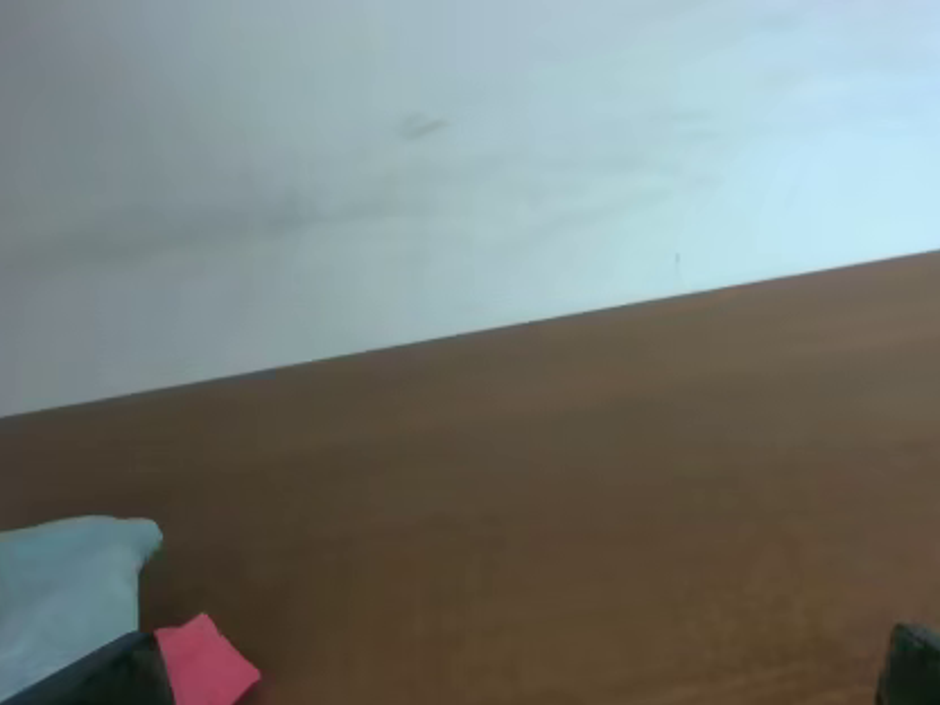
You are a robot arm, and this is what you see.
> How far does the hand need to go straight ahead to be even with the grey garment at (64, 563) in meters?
0.194 m.
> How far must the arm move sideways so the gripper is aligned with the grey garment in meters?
0.212 m to the left.
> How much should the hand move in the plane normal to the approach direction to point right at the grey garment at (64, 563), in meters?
0.212 m to the left / 0.137 m down.
